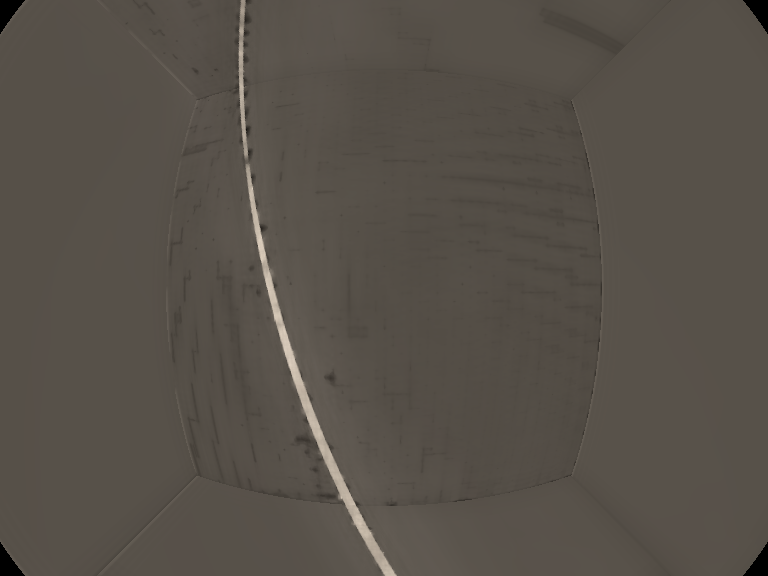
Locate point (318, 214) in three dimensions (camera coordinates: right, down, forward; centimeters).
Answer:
(-4.2, -4.8, 17.2)

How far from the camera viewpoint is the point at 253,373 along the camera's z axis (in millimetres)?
117

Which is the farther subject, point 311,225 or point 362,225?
point 311,225

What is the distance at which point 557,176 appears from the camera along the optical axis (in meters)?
0.034

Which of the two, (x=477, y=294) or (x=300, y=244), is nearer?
(x=477, y=294)

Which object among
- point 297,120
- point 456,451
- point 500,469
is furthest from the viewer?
point 297,120

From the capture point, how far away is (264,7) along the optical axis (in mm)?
274

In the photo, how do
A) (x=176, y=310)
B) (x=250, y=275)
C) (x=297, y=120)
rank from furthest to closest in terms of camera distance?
(x=250, y=275), (x=297, y=120), (x=176, y=310)

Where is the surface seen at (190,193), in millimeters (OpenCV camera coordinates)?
(-58, -28, 66)

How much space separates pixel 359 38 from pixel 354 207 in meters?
0.069

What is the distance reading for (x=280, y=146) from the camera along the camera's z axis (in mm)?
272

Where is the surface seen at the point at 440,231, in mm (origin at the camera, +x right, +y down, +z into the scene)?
(14, -14, 65)

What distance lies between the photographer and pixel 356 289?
0.137m

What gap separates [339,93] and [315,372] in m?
0.498

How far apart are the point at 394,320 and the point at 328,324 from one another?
0.141 m

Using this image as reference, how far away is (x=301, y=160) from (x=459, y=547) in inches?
10.70

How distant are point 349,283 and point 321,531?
0.434 ft

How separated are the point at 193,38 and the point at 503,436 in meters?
0.167

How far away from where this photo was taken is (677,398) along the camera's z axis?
21 mm

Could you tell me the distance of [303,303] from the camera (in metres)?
0.372

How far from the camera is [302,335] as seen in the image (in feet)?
1.800

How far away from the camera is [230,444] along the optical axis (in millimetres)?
46

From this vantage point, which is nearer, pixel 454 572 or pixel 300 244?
pixel 454 572
